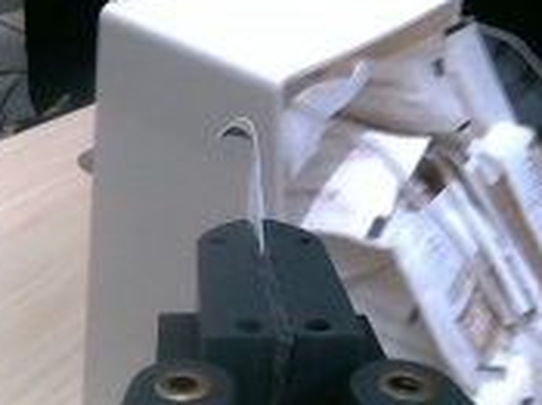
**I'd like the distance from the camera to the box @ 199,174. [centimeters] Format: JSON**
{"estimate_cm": 20.2}

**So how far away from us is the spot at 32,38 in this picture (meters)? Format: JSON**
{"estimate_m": 1.598}

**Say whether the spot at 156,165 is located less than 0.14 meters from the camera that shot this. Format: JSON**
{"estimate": false}

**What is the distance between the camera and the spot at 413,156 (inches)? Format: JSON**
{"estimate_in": 8.7}

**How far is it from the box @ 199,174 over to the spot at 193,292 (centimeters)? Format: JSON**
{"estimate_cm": 4.5}

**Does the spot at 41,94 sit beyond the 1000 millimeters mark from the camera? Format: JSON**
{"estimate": true}

